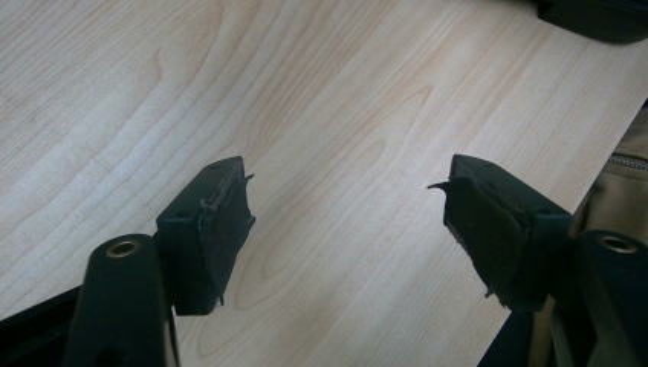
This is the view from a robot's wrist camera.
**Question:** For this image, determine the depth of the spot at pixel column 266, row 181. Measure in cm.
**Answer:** 18.9 centimetres

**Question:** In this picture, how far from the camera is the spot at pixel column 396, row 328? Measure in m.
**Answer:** 0.189 metres

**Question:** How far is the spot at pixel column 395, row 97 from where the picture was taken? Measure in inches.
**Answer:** 8.1 inches

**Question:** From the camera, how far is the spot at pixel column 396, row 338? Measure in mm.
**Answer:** 189 millimetres

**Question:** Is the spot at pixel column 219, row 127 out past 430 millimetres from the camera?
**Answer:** No

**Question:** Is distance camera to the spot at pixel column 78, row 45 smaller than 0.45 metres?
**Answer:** Yes

